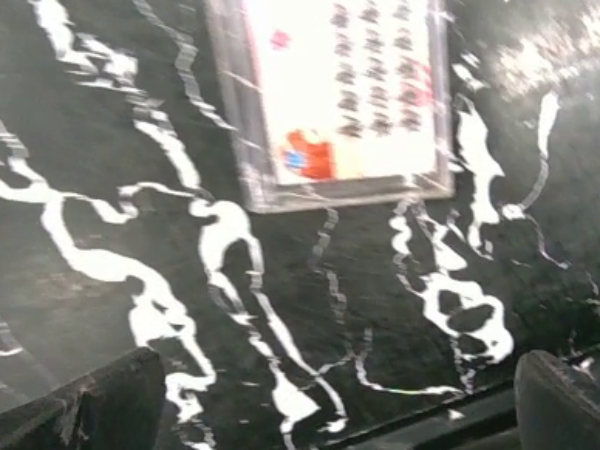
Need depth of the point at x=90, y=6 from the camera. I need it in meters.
I'd say 0.210 metres.
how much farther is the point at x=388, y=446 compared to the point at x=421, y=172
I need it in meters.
0.049 metres more distance.
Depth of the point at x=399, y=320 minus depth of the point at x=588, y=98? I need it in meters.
The point at x=399, y=320 is farther by 0.038 metres.
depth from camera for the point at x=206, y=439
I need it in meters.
0.270 metres.
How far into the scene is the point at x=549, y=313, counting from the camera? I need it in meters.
Depth: 0.230 metres.
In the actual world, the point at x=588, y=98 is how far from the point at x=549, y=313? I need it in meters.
Estimated: 0.076 metres.
